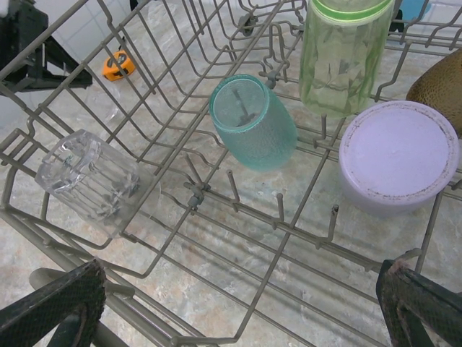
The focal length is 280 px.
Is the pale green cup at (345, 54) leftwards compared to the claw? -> no
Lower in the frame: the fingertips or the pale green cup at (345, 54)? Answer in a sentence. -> The fingertips are lower in the frame.
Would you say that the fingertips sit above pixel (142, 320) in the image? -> Yes.
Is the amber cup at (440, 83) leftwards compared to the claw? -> no
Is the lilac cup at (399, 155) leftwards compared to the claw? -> no
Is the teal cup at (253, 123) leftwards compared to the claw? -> no
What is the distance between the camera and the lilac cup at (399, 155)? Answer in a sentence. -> The lilac cup at (399, 155) appears at a camera distance of 0.157 meters.
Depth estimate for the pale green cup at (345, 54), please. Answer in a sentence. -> The distance between the lens and the pale green cup at (345, 54) is 0.229 meters.
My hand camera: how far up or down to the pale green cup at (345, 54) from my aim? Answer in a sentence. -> For the arm to point straight at the pale green cup at (345, 54), its up/down shift in the gripper's own frame is 0.060 meters up.
